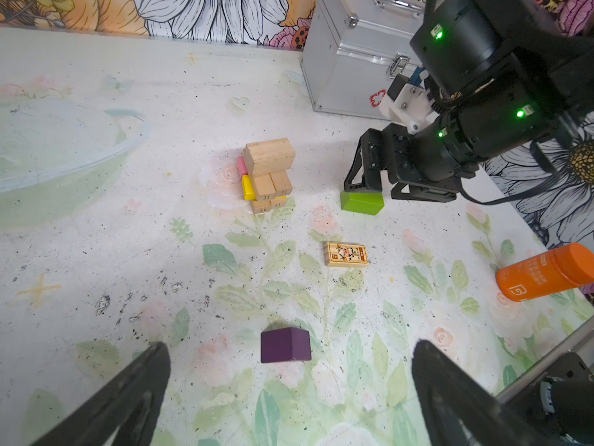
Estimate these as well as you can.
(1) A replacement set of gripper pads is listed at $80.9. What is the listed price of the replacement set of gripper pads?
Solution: The replacement set is listed at $80.9.
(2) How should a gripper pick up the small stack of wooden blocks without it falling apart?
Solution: Lift the blocks one at a time from the top, using a gentle grip.
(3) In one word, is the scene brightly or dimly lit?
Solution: Brightly
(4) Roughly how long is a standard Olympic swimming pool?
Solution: A standard Olympic swimming pool is 50 metres long.
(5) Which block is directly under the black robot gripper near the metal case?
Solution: The green block is directly under the gripper.
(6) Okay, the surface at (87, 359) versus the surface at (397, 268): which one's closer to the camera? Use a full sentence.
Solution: The surface at (87, 359) and the surface at (397, 268) differ in depth, and the closer of them is the surface at (87, 359).
